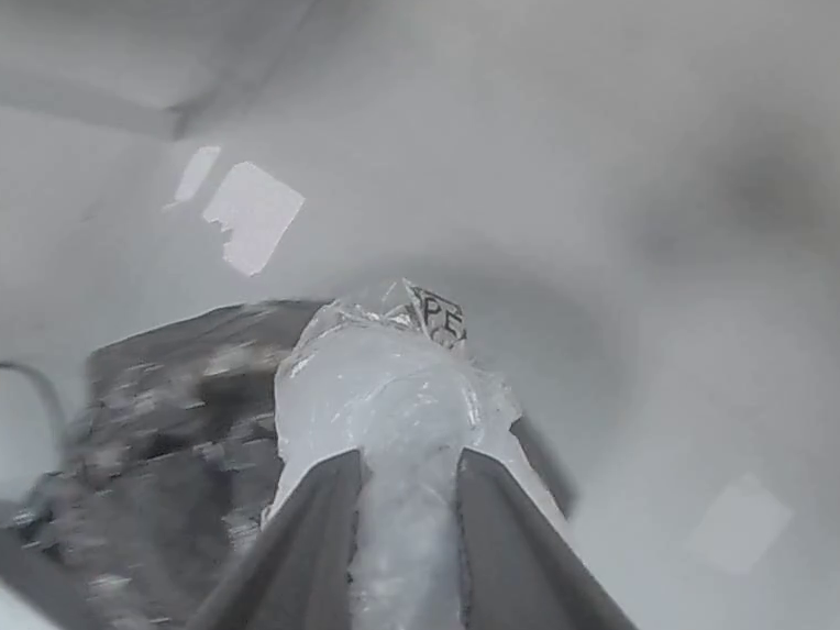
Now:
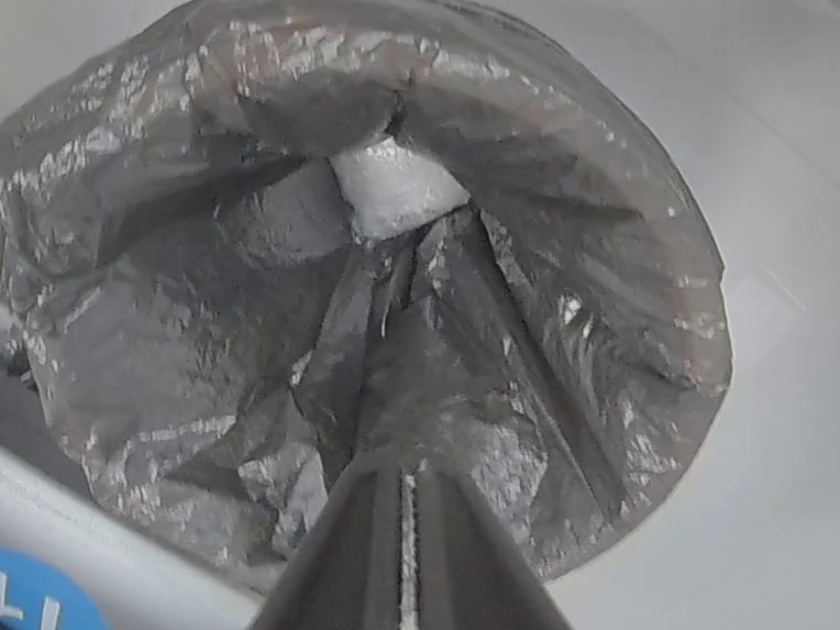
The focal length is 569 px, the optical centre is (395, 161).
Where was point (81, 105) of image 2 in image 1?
[150, 373]
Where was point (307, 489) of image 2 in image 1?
out of view
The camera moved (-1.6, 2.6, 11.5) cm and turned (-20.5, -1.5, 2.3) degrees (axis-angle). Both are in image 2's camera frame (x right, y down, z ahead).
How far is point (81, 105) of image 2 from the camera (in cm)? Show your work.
In image 1: (150, 373)
Lens distortion: too large to triangulate
Depth ~ 14.6 cm
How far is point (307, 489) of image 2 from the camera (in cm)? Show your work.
In image 1: out of view, so can't triangulate
Depth ~ 20.7 cm
